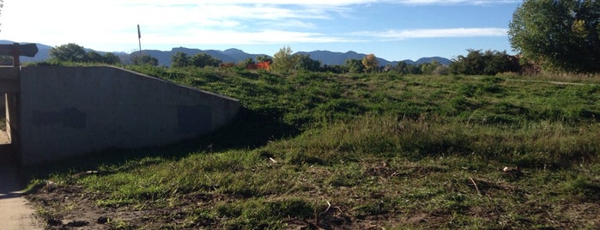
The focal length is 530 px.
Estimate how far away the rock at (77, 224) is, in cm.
600.0
